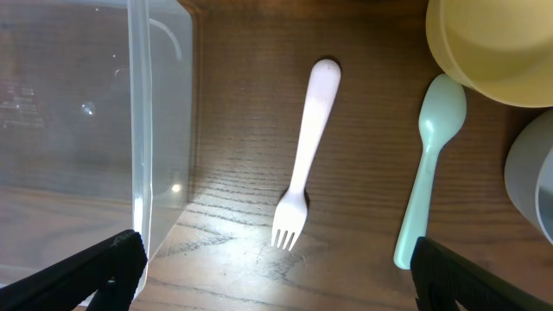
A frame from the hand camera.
Operator: If this photo were flipped left to right, would the white plastic fork at (290, 212) appear to the right or left of the pale mint-green plastic spoon at (442, 116)?
(A) left
(B) right
Robot: (B) right
Operator: Slicing the image top to bottom at a point between the pale mint-green plastic spoon at (442, 116) and the white plastic fork at (290, 212), would the pale mint-green plastic spoon at (442, 116) be in the right or left half?
(A) right
(B) left
Robot: (A) right
